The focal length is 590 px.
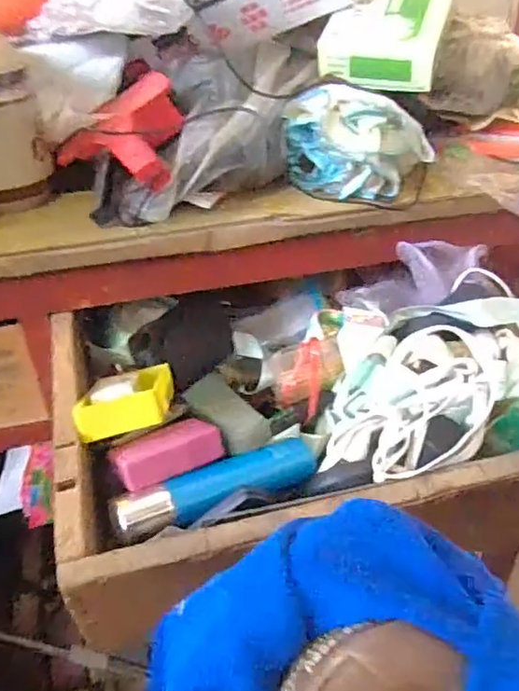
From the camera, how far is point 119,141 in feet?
1.688

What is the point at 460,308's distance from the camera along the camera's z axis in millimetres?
500

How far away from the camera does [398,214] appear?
54.7 centimetres

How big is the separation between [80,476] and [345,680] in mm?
282

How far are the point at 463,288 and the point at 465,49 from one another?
0.820 ft

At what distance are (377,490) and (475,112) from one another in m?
0.419

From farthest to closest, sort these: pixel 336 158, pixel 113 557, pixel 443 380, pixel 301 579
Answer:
pixel 336 158
pixel 443 380
pixel 113 557
pixel 301 579

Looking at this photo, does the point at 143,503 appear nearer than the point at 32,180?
Yes

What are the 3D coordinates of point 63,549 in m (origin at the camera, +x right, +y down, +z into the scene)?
(-0.122, 0.128, 0.376)

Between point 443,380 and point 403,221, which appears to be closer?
point 443,380

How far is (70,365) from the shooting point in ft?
1.597

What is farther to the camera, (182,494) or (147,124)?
(147,124)

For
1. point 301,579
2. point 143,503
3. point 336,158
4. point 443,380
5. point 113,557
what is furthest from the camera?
point 336,158

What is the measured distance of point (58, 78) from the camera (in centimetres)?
57.4

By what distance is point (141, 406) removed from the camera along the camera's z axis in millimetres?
442

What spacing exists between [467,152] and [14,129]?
0.431 meters

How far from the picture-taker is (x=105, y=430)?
44.3 centimetres

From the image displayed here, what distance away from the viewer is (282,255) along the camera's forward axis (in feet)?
1.837

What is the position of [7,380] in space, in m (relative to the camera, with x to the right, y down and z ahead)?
(-0.236, 0.032, 0.565)

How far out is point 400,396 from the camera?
17.94 inches

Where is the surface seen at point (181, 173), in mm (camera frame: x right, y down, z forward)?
(-66, -146, 502)

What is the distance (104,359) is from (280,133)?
275 mm

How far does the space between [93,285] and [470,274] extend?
1.124ft
